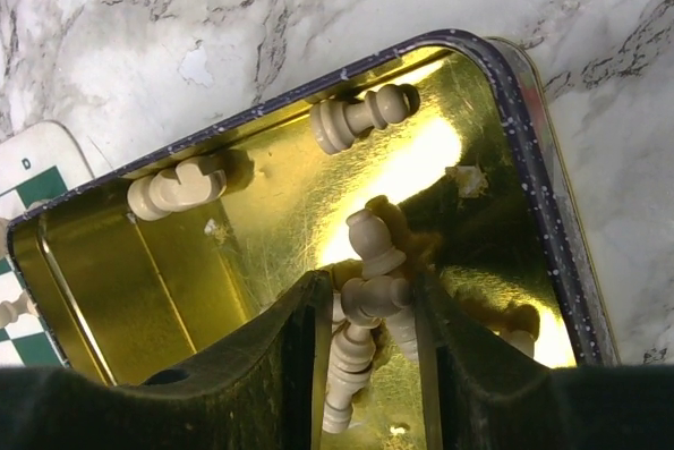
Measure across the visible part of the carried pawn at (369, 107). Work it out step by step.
Physical size ≈ 2.9 cm
Endpoints: (314, 135), (403, 91)
Size in the image = √((403 − 314)² + (135 − 91)²) = 99 px
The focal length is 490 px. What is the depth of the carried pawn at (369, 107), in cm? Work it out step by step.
Depth = focal length × physical size ÷ size in the image = 490 × 2.9 ÷ 99 = 14.4 cm
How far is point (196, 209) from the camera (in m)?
0.191
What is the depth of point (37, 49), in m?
0.205
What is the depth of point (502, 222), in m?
0.148
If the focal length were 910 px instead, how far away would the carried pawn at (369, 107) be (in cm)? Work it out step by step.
Depth = focal length × physical size ÷ size in the image = 910 × 2.9 ÷ 99 = 26.7 cm
